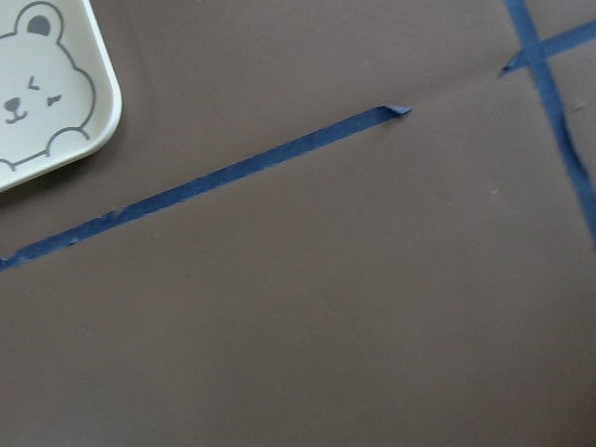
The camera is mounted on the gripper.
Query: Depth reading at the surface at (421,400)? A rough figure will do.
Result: 292mm.
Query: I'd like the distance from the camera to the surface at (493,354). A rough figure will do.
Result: 287mm.
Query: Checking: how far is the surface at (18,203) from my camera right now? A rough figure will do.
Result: 324mm.
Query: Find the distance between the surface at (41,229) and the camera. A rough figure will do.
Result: 322mm.
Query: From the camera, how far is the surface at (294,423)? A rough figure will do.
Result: 301mm.
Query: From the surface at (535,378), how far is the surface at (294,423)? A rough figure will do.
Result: 140mm.
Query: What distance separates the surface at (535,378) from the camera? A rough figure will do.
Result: 284mm.
